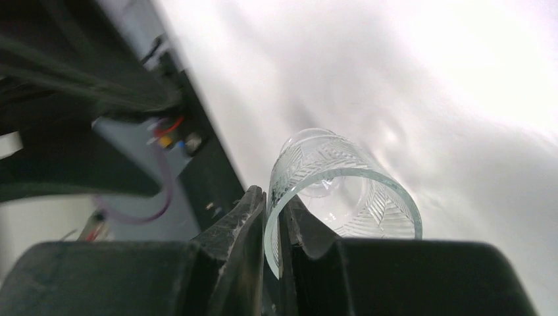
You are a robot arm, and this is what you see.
Which one is more in the foreground, the spot at pixel x=520, y=124 or the spot at pixel x=232, y=189?
the spot at pixel x=520, y=124
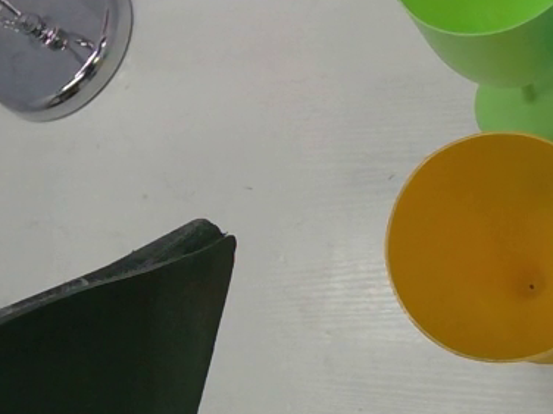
Which one is more in the foreground, the spot at pixel x=27, y=203 or the spot at pixel x=425, y=206?
the spot at pixel x=425, y=206
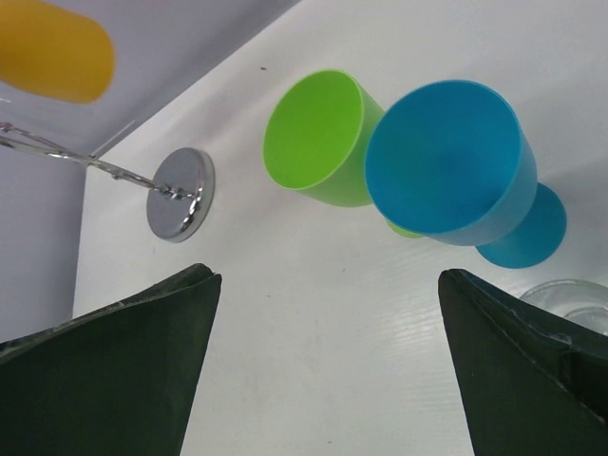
Which one is more in the foreground, the spot at pixel x=556, y=210 or the spot at pixel x=130, y=353?
the spot at pixel x=130, y=353
